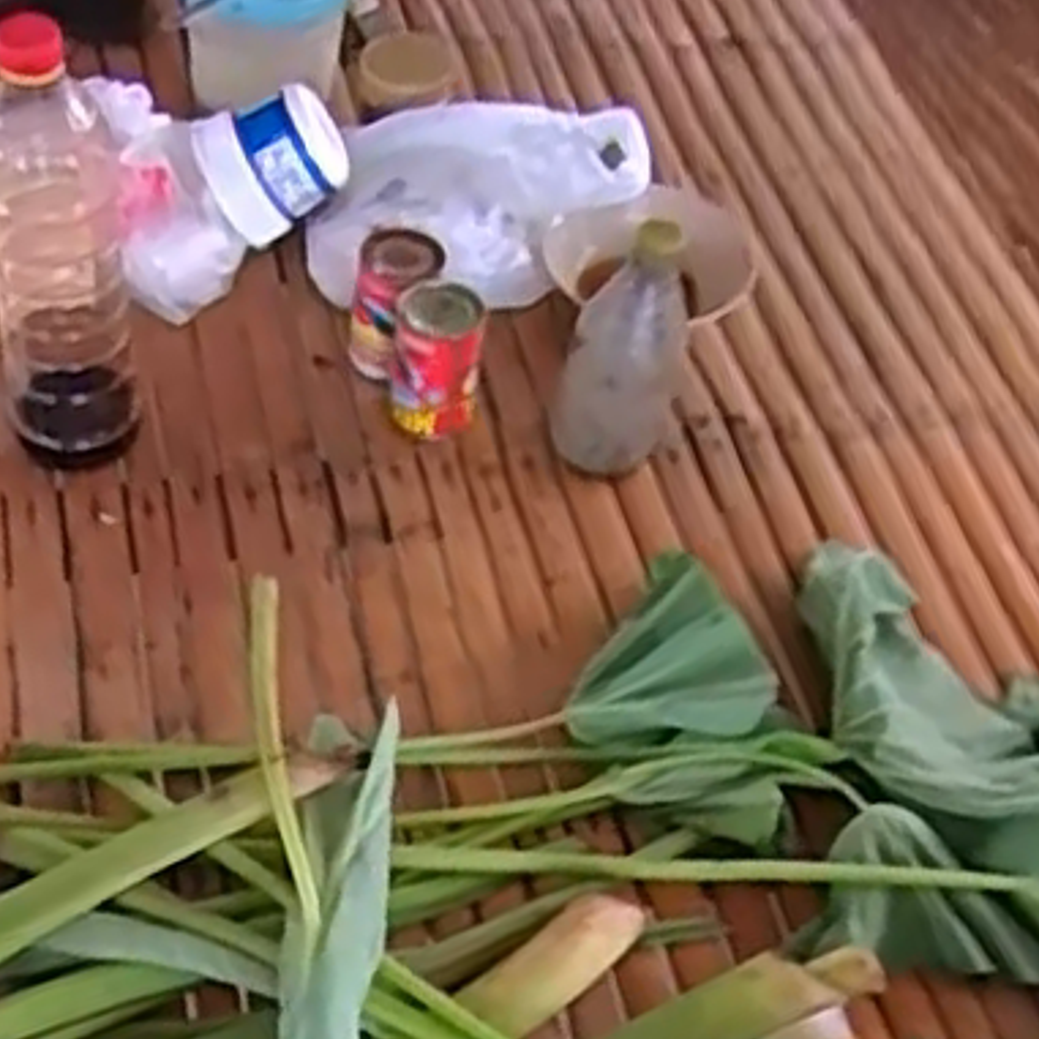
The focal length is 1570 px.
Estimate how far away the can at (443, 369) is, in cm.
98.0
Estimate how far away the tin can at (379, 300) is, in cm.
101.1
